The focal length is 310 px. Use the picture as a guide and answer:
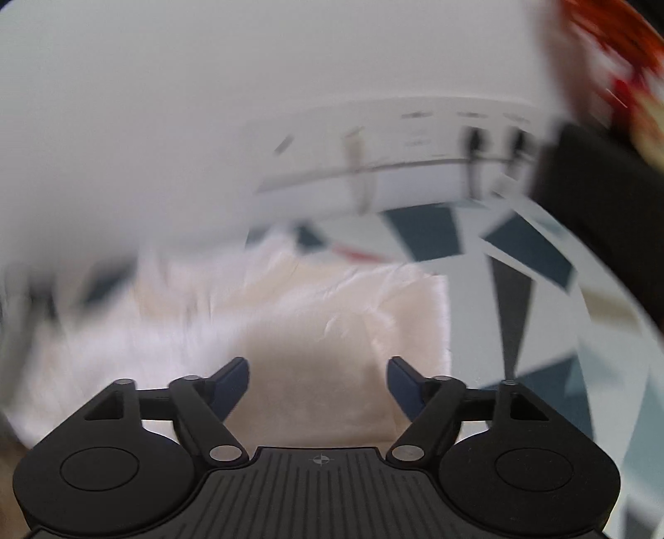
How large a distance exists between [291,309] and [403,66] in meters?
0.319

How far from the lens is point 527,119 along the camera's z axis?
12.88 inches

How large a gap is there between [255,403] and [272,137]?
30.7 centimetres

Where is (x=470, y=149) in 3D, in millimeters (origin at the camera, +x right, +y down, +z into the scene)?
(222, -199, 364)

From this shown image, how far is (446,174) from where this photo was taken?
39.2 cm

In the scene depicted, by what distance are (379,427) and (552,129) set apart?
1.516 ft

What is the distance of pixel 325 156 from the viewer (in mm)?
370

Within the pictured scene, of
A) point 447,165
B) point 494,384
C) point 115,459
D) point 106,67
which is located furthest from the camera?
point 447,165

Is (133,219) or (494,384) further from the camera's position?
(133,219)

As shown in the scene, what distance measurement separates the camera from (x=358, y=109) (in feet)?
1.084

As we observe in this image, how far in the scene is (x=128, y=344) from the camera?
9.59 inches

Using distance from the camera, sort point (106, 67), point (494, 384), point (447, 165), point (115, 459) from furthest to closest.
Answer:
point (447, 165), point (106, 67), point (494, 384), point (115, 459)

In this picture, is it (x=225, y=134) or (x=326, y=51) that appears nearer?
(x=326, y=51)

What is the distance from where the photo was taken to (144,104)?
0.296m

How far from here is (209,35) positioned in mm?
252

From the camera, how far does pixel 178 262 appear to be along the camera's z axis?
1.107ft

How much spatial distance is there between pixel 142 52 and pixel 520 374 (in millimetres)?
516

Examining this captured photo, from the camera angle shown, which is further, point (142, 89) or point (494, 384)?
point (142, 89)

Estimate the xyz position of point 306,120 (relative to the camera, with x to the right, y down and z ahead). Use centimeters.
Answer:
(-0.6, -20.6, 33.7)

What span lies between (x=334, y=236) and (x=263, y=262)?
10.7 centimetres

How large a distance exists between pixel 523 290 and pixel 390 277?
0.144 m

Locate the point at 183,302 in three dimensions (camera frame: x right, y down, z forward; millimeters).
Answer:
(-133, 12, 304)

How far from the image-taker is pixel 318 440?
0.168 metres
